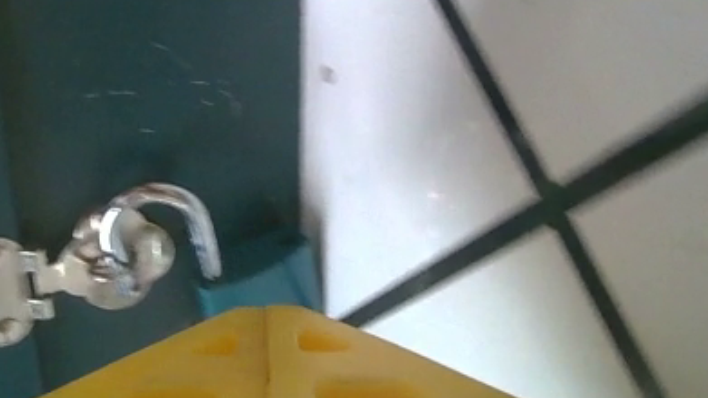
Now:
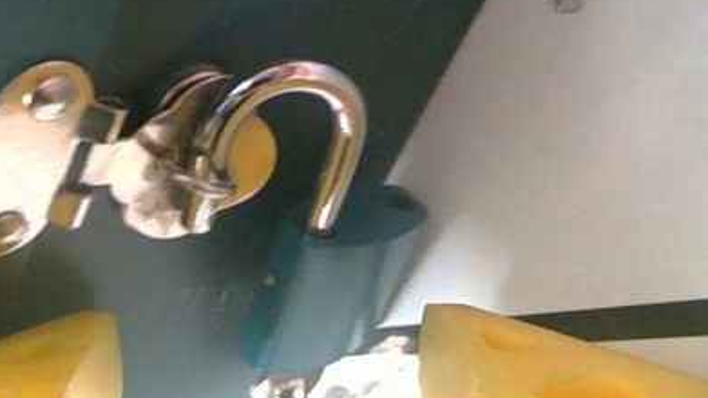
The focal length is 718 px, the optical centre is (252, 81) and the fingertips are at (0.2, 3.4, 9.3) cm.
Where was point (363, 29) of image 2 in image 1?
[200, 142]
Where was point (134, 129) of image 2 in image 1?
[56, 256]
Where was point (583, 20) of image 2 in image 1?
[342, 87]
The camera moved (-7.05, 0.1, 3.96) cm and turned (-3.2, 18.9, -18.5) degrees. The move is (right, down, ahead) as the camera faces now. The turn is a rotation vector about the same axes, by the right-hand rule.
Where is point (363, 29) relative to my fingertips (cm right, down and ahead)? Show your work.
Match in image 1: (200, 142)
Lens distortion: small
Corrected for the turn = (200, 142) rotated by (3.2, -18.9, 18.5) degrees = (-61, 44)
Parallax in x = -61 - 363 = -424 px
Pixels from centre = -61 - 252 = -313 px
Depth = (focal length * move right - pixels from centre * move ahead) / parallax = (718 * (-7.05) - (-313) * 3.96) / (-424) = (-5061.9 - (-1239.48)) / (-424) = -3822.42 / (-424) = 9.0 cm
Right of the camera = (x - centre x) * depth / focal length = (363 - 252) * 9.0 / 718 = 1.4 cm
Down from the camera = (y - centre y) * depth / focal length = (29 - 81) * 9.0 / 718 = -0.7 cm
From the fingertips = (right, down, depth) - fingertips = (1.4, -0.7, 9.0) - (0.2, 3.4, 9.3) = (1.2, -4.1, -0.3) cm
Would the fingertips close on that exact spot? no
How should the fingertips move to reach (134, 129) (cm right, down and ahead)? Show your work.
Match in image 1: (56, 256)
Lens distortion: small
Corrected for the turn = (56, 256) rotated by (3.2, -18.9, 18.5) degrees = (-278, 116)
Parallax in x = -278 - 134 = -412 px
Pixels from centre = -278 - 252 = -530 px
Depth = (focal length * move right - pixels from centre * move ahead) / parallax = (718 * (-7.05) - (-530) * 3.96) / (-412) = (-5061.9 - (-2098.8)) / (-412) = -2963.1 / (-412) = 7.2 cm
Right of the camera = (x - centre x) * depth / focal length = (134 - 252) * 7.2 / 718 = -1.2 cm
Down from the camera = (y - centre y) * depth / focal length = (129 - 81) * 7.2 / 718 = 0.5 cm
From the fingertips = (right, down, depth) - fingertips = (-1.2, 0.5, 7.2) - (0.2, 3.4, 9.3) = (-1.4, -2.9, -2.1) cm
Would the fingertips close on that exact spot? no
